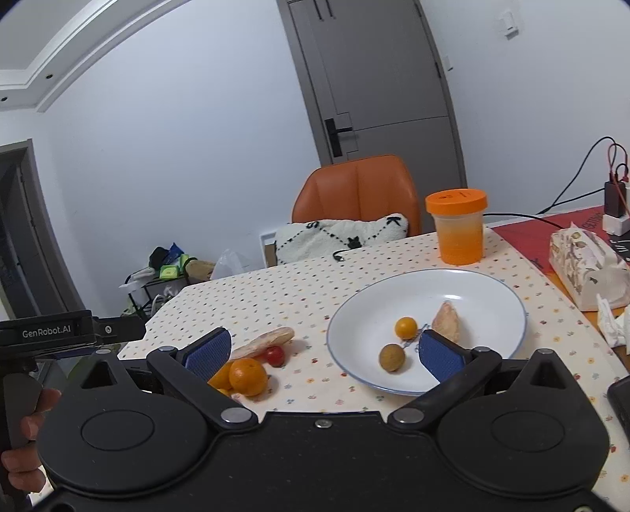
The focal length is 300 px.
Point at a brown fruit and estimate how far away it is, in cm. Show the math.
Position in the image: (392, 357)
Endpoints: (382, 368), (402, 347)
Span in the image = sqrt((402 - 382)^2 + (368 - 347)^2) = 29 px
Actual span: about 2.7 cm
Depth = focal length * actual span / span in the image = 300 * 2.7 / 29 = 27.9 cm
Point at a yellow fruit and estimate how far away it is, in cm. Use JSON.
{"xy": [406, 327], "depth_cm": 29.1}
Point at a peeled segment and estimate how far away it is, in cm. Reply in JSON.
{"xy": [447, 321], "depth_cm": 26.2}
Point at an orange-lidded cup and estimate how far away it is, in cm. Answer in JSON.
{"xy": [459, 227], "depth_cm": 40.5}
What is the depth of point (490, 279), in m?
0.298
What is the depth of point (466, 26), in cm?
92.0
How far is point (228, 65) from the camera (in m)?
1.466
